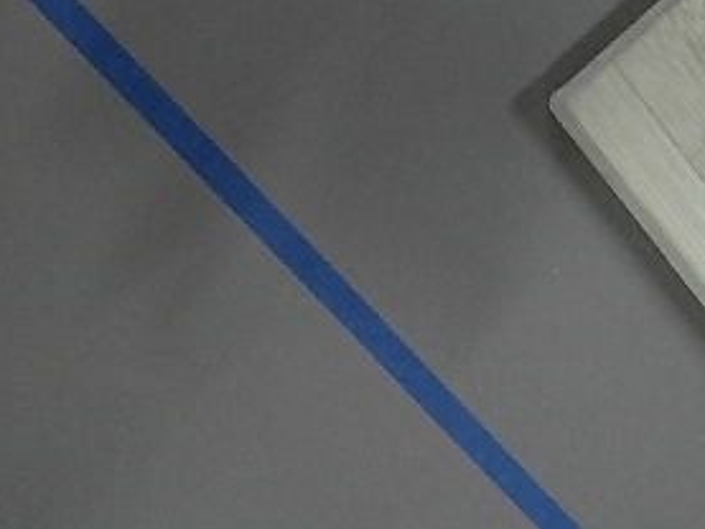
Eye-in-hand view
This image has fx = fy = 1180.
i need the depth for the surface at (123, 19)
(in mm) Return JSON. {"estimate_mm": 340}
What's the distance to the surface at (637, 349) from the camera position? (in mm) Return JSON. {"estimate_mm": 383}
The surface at (202, 311): less than 140 millimeters from camera? Return JSON. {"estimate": false}
